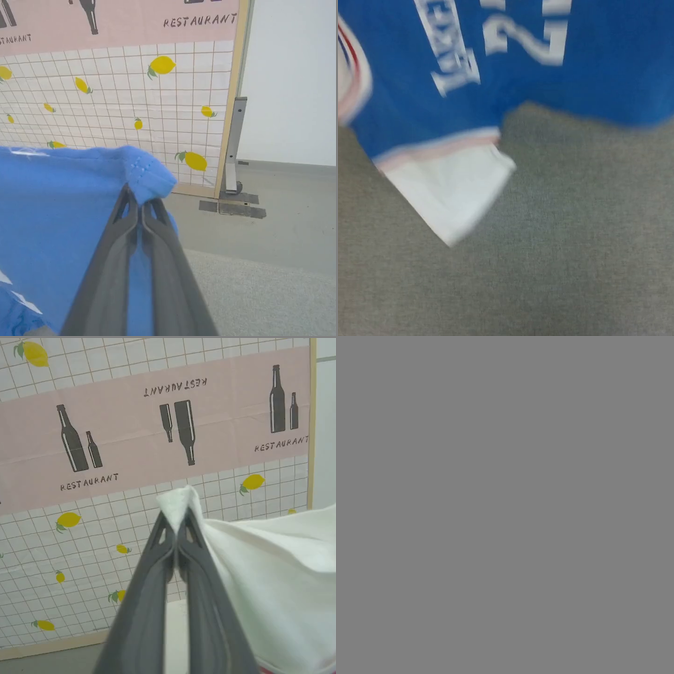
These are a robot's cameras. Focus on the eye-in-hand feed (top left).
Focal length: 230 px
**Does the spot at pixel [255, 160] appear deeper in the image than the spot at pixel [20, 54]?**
yes

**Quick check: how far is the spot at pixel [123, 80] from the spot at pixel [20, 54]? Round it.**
14 inches

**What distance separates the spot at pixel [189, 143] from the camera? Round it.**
33 inches

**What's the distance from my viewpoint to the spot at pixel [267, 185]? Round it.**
41 inches

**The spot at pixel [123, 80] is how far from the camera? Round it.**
28 inches

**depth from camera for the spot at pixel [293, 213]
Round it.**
37 inches

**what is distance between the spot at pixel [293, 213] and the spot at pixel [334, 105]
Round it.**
16 inches

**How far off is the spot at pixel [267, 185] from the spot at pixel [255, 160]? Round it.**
4 inches

